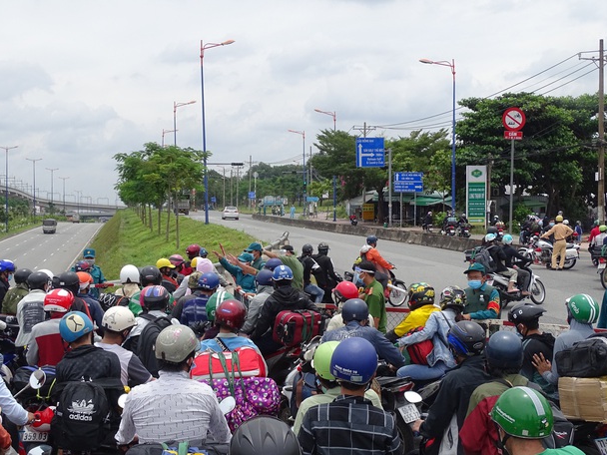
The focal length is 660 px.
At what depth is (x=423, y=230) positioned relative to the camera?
142 ft

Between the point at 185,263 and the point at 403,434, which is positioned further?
the point at 185,263

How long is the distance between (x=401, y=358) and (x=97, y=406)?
256cm

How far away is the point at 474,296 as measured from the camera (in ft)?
27.5

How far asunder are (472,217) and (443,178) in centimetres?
1226

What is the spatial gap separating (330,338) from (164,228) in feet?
159

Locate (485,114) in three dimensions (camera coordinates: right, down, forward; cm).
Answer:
(1163, -724, 4241)

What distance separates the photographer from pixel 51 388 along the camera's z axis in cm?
462

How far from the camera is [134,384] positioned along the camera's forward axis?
15.9 feet

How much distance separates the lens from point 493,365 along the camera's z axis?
4.09 metres

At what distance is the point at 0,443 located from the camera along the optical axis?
13.1ft

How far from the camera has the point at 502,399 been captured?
3.00 meters

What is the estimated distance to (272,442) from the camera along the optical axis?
2814mm

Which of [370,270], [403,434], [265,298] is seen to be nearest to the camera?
[403,434]

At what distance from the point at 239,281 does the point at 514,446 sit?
7.26m

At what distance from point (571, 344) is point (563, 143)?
3926cm

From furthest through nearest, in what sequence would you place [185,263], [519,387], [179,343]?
[185,263] > [179,343] > [519,387]

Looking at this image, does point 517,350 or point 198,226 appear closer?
point 517,350

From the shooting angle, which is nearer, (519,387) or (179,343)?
(519,387)

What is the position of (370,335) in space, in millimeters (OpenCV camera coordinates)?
(556, 895, 5462)

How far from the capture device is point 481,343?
4.44m

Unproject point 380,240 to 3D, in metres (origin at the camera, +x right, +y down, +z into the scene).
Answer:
(4.26, 0.74, 36.47)

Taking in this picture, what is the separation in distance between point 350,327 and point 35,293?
3.33 m
